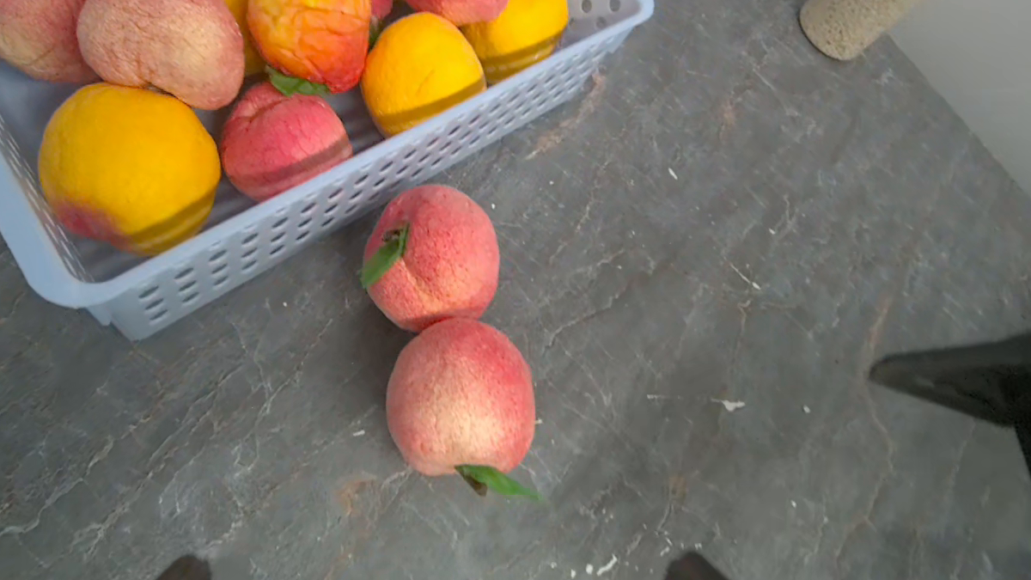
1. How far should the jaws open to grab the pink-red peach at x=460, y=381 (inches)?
2.5 in
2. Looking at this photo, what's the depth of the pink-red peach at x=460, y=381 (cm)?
23.5 cm
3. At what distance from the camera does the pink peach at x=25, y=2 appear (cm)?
25.7 cm
